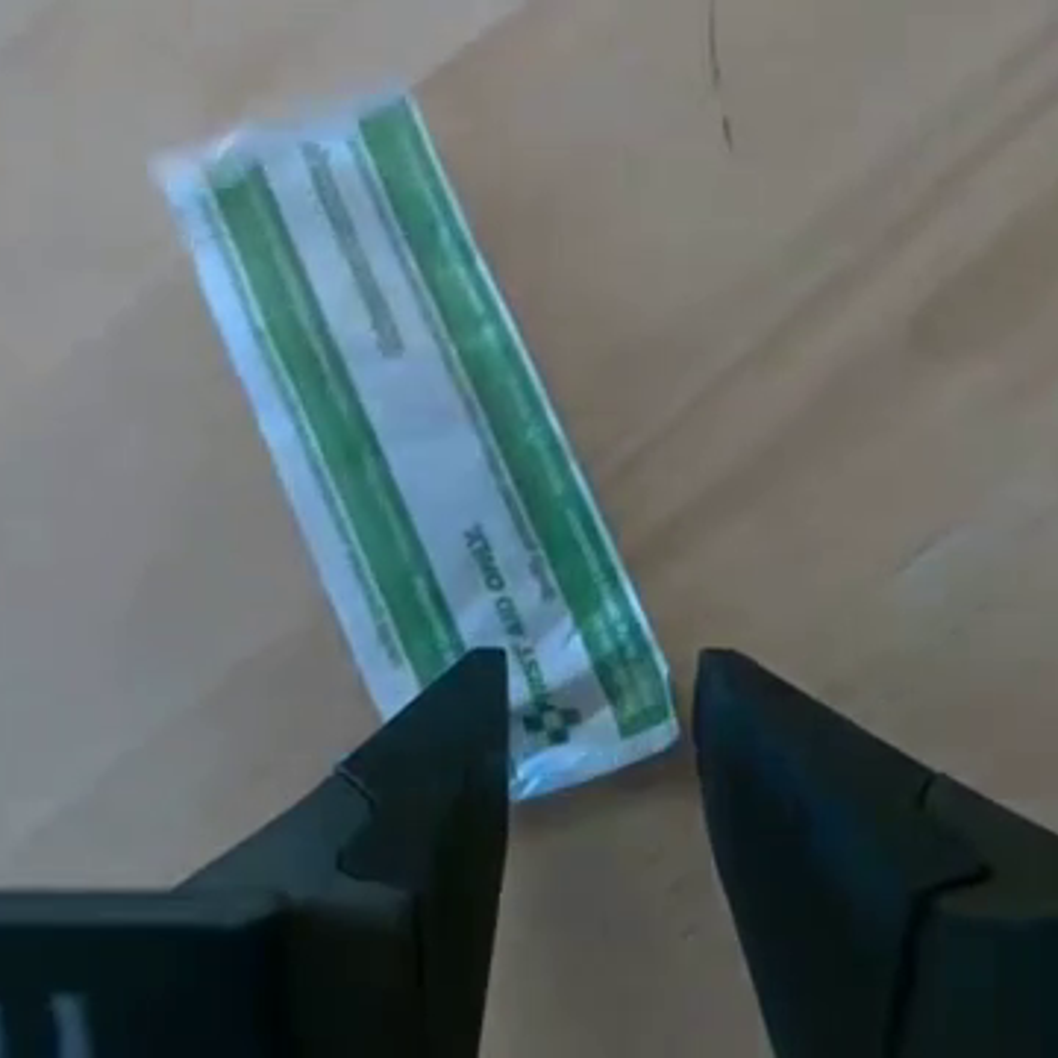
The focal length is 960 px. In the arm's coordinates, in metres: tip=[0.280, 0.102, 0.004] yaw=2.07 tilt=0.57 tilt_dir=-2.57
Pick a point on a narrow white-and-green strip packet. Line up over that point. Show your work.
Narrow white-and-green strip packet: pixel (468, 559)
Where the gripper would land: (617, 705)
Offset right in the image ≈ -0.017 m
Offset up in the image ≈ 0.017 m
Image right, in the arm's axes = (cos(yaw), sin(yaw)) = (cos(2.07), sin(2.07)) = (-0.479, 0.878)
Image up, in the arm's axes = (-sin(yaw), cos(yaw)) = (-0.878, -0.479)
Move = offset right × image right + offset up × image up = -0.017 × (-0.479, 0.878) + 0.017 × (-0.878, -0.479) = (-0.007, -0.023) m
New position = tip + move = (0.280, 0.102) + (-0.007, -0.023) = (0.273, 0.079) m
Length of the move = √((-0.007)² + (-0.023)²) = 0.024 m
Lined up to begin with (within 0.02 m)? 0.024 ≥ 0.02, so no
